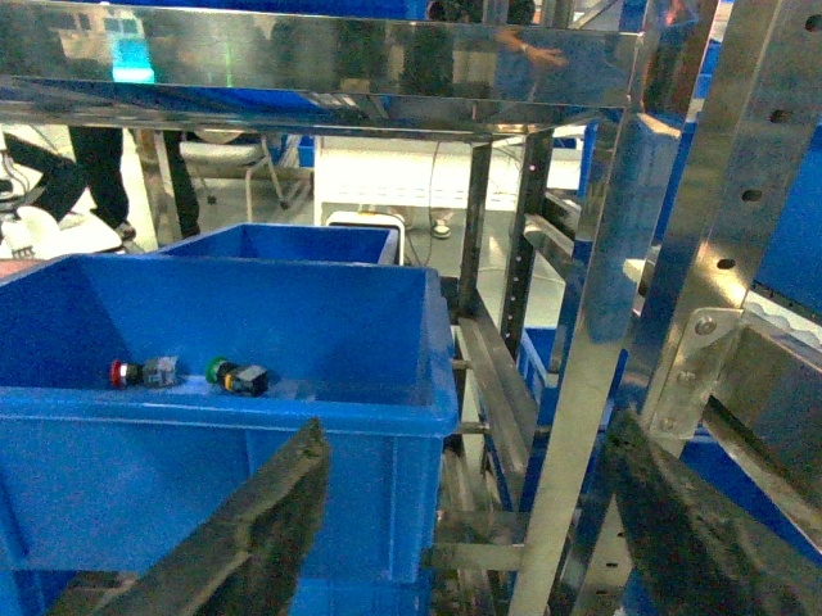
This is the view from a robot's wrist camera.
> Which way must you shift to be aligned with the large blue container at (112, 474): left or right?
Left
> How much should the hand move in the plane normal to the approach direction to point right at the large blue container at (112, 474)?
22.9 centimeters left; 20.8 centimeters down
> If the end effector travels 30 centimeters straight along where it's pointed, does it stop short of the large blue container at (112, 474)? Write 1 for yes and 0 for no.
0
